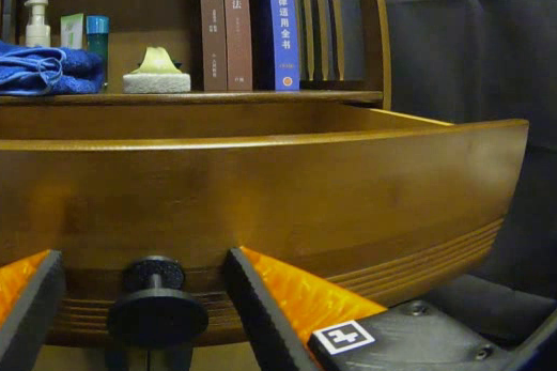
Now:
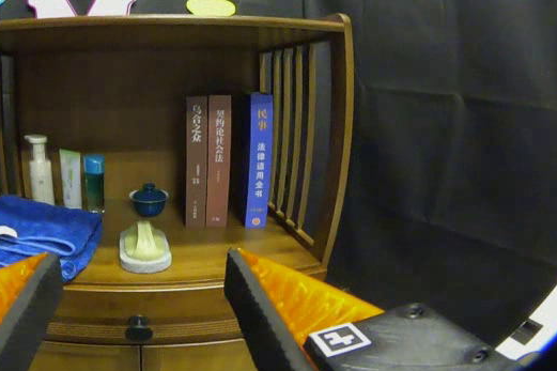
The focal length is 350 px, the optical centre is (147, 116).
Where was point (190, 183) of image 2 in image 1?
[207, 34]
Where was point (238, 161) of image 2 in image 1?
[259, 12]
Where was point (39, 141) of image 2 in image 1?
[38, 3]
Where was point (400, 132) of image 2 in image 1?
[422, 40]
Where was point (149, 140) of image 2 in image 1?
[159, 18]
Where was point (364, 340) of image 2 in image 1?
on the gripper
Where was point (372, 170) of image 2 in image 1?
[400, 86]
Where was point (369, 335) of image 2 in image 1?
on the gripper
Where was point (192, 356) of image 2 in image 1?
hidden
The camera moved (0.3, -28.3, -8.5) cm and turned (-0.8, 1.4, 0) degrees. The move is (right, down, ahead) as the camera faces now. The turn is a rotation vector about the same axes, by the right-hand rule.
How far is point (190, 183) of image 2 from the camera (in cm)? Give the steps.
In image 1: (207, 34)
Lens distortion: too large to triangulate
Estimated depth: about 59.3 cm
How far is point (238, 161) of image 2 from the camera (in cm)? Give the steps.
In image 1: (259, 12)
Lens distortion: too large to triangulate
Estimated depth: about 61.7 cm
